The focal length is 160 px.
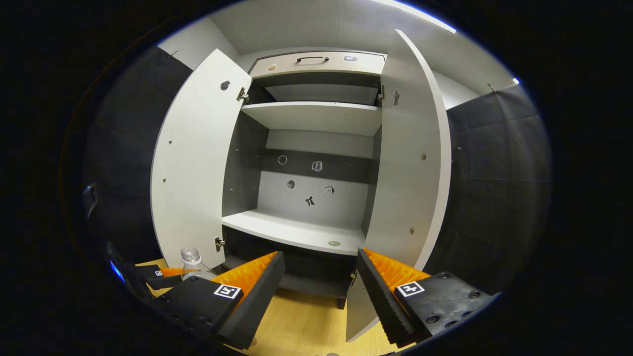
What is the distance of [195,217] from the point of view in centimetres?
34.6

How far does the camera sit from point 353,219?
625 mm

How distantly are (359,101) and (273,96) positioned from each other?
409 mm

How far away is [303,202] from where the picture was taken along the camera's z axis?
2.165 feet

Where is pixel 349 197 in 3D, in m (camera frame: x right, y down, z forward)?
(0.129, 0.072, 0.628)

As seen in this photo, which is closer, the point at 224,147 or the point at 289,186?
the point at 224,147

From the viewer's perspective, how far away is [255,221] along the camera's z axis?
0.52m

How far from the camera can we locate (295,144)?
666 mm

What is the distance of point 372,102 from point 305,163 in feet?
1.43

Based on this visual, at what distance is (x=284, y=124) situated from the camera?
2.002 feet

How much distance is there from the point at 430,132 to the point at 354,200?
0.51m

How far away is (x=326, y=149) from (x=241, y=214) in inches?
18.11

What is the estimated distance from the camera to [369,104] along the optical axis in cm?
62.1

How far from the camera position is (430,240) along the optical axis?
0.12 metres

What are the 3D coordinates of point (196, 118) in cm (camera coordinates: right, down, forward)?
(-31.8, -18.8, 29.3)

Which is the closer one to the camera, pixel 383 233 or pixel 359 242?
pixel 383 233

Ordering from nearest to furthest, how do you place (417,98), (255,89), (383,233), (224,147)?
(417,98) → (383,233) → (224,147) → (255,89)

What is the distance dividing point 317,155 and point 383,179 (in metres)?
0.37

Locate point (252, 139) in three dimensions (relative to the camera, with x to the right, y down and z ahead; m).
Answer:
(-0.262, -0.196, 0.583)

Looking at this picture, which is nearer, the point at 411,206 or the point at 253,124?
the point at 411,206

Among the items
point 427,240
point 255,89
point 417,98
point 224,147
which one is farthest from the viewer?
point 255,89

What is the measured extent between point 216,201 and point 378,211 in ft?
1.55

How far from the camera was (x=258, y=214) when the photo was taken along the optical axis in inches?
23.72
